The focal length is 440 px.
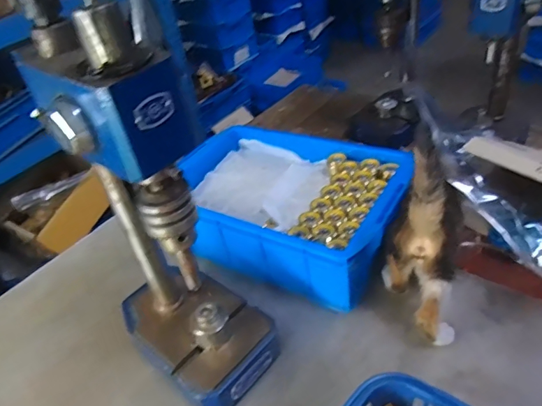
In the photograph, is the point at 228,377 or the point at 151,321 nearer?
the point at 228,377

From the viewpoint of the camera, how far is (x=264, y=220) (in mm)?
637

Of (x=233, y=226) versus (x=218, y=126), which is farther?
(x=218, y=126)

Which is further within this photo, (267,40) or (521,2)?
(267,40)

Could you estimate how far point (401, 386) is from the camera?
0.382m

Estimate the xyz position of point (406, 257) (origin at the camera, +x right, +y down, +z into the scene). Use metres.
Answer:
(0.152, 0.060, 0.494)

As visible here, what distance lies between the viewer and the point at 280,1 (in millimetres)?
2132

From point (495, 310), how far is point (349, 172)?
0.265m

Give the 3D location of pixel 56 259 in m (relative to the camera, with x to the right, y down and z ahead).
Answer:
(-0.400, 0.106, 0.828)

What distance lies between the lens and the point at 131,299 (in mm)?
582

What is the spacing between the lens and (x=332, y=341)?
0.559 metres

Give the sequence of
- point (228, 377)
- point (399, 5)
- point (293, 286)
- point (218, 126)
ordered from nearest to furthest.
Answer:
point (228, 377)
point (293, 286)
point (399, 5)
point (218, 126)

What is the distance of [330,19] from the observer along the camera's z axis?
242.4 centimetres

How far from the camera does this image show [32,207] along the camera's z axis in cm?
123.7

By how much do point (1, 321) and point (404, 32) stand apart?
2.785 ft

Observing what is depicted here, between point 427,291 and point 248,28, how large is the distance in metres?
1.646

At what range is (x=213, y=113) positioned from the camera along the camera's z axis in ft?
6.234

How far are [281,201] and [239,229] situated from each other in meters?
0.088

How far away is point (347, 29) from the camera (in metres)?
2.446

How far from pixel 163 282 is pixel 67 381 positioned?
0.583 ft

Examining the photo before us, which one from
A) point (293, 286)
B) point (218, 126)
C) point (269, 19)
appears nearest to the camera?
point (293, 286)

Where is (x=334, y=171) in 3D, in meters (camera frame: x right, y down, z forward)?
(0.099, -0.049, 0.683)

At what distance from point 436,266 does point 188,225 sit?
0.270 meters
